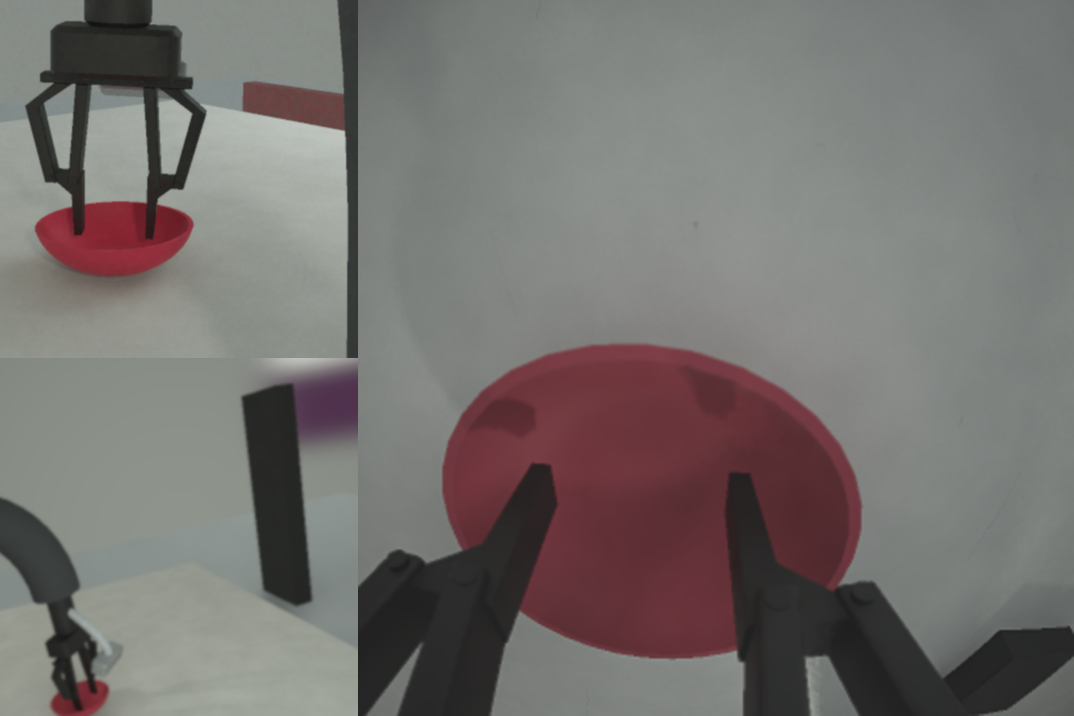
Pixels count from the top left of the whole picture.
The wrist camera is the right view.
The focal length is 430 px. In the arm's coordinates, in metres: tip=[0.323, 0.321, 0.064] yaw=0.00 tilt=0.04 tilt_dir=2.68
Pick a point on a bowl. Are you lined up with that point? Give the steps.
Bowl: pixel (650, 489)
Spot straight below the gripper: (645, 461)
Offset right in the image ≈ 0.001 m
Offset up in the image ≈ -0.010 m
Image right, in the arm's axes = (cos(yaw), sin(yaw)) = (cos(0.00), sin(0.00)) = (1.000, 0.000)
Image up, in the arm's axes = (-sin(yaw), cos(yaw)) = (0.000, 1.000)
Move = offset right × image right + offset up × image up = 0.001 × (1.000, 0.000) + (-0.010) × (0.000, 1.000) = (0.001, -0.010) m
Target = tip + move = (0.323, 0.321) + (0.001, -0.010) = (0.324, 0.311) m
Length of the move = √(0.001² + (-0.010)²) = 0.010 m
Lined up (within 0.02 m)? 0.010 < 0.02, so yes
